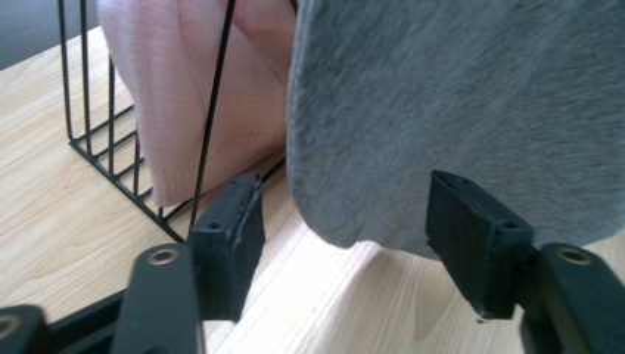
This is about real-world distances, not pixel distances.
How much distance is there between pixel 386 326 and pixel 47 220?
0.850 ft

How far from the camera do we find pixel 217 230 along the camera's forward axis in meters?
0.073

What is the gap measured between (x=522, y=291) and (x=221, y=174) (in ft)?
0.705

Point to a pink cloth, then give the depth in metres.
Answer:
(199, 89), 0.168 metres

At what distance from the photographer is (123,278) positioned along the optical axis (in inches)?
8.62

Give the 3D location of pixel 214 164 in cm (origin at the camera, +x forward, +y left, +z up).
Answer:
(23.3, 7.2, 0.9)

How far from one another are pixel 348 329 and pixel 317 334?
0.067ft

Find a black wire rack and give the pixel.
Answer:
(111,158)

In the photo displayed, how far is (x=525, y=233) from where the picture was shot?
0.217 feet

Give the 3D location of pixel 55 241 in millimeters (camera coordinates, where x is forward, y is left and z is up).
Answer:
(231, 188, -47)

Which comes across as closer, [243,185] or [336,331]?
[243,185]

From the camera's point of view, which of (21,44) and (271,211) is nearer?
(271,211)

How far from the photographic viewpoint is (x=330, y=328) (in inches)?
8.18

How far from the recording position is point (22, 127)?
0.291m

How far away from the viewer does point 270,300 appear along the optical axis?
216 millimetres

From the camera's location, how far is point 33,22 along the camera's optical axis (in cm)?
137.5

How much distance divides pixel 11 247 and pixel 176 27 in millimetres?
212

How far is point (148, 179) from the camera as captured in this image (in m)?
0.266

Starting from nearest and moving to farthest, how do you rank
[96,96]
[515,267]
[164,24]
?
[515,267] → [164,24] → [96,96]
